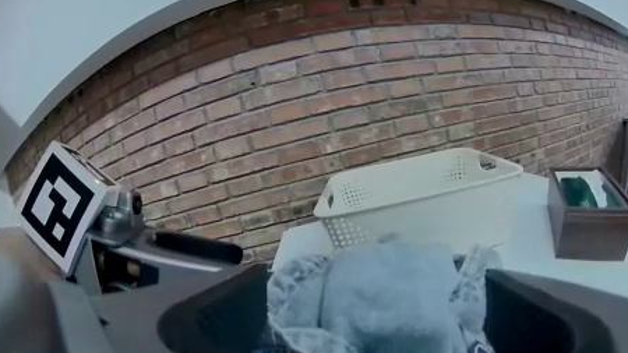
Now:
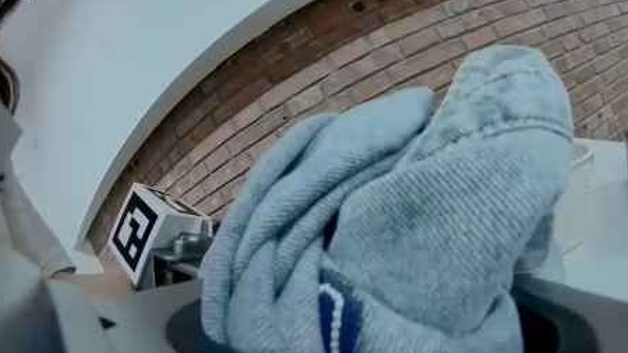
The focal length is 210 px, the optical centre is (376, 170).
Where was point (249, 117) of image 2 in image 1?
[216, 73]
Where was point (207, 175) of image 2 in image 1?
[153, 123]
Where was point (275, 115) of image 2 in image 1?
[244, 78]
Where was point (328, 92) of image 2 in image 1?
[303, 71]
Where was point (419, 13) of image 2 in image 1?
[405, 27]
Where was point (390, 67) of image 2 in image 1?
[366, 66]
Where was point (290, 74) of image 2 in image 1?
[271, 43]
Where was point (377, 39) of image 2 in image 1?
[362, 38]
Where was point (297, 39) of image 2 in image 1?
[288, 13]
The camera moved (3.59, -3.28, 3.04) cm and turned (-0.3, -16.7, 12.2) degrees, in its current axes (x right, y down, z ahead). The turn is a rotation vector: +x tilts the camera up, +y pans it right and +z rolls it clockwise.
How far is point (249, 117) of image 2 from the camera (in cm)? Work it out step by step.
In image 1: (216, 73)
Lens distortion: too large to triangulate
Depth by eye ≈ 56.4 cm
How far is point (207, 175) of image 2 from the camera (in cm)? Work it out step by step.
In image 1: (153, 123)
Lens distortion: too large to triangulate
Depth by eye ≈ 59.8 cm
